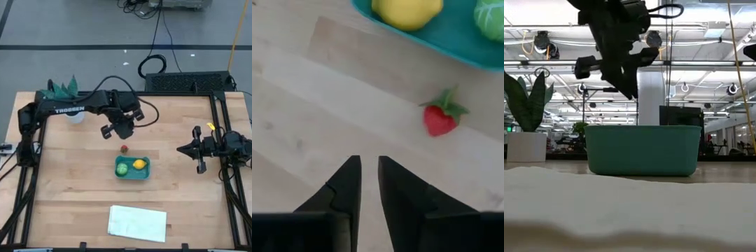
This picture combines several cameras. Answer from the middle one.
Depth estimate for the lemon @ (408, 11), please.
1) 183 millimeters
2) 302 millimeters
1)
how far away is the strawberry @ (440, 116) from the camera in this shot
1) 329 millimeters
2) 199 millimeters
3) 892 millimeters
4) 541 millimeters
2)
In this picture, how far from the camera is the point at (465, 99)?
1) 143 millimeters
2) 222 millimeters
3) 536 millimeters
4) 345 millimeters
2)
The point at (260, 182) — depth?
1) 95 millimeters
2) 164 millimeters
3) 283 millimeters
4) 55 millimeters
3)
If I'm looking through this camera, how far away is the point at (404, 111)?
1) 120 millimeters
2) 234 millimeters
2)
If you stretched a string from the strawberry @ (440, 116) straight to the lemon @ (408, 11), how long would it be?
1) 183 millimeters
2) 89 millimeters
2)
